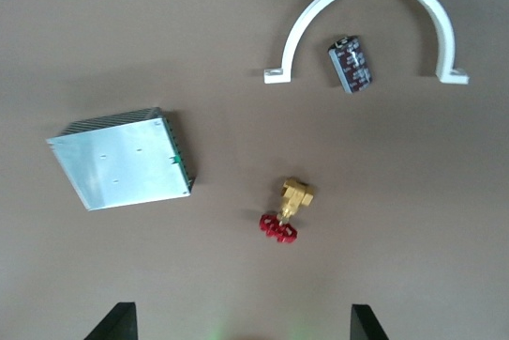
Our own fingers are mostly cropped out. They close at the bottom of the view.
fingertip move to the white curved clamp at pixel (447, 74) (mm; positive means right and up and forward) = +185, +153, +199
